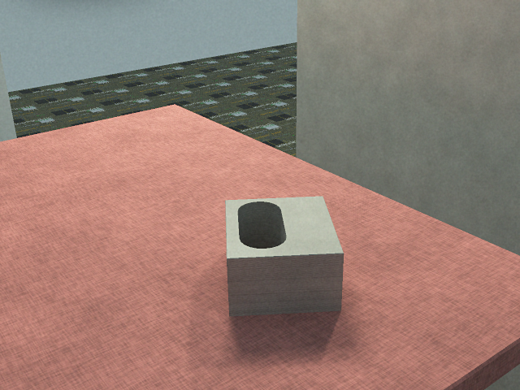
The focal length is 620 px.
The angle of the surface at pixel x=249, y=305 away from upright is 0 degrees.
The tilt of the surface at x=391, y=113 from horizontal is 90 degrees.
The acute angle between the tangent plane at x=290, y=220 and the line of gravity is 90 degrees.
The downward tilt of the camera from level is 25 degrees.
